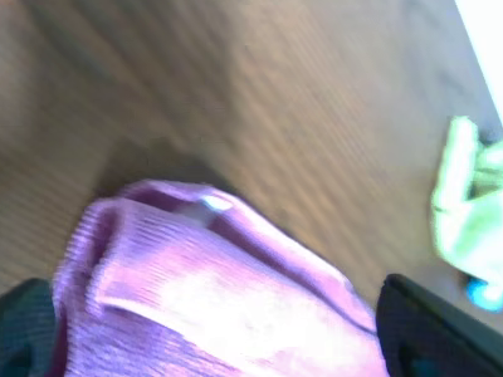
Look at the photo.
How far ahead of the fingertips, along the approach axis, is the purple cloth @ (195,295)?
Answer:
about 67 mm
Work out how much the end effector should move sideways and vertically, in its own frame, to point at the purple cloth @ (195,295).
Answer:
left by 5 mm, down by 68 mm
